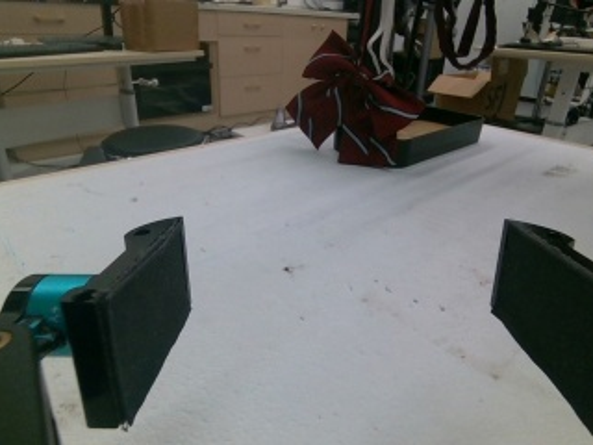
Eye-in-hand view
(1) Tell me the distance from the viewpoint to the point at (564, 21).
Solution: roughly 2199 mm
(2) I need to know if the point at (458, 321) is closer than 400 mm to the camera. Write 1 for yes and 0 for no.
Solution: 1
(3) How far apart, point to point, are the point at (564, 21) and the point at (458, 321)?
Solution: roughly 2710 mm
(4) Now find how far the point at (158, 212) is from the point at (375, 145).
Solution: roughly 222 mm
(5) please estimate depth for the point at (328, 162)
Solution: roughly 420 mm
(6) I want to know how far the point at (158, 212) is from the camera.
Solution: roughly 302 mm
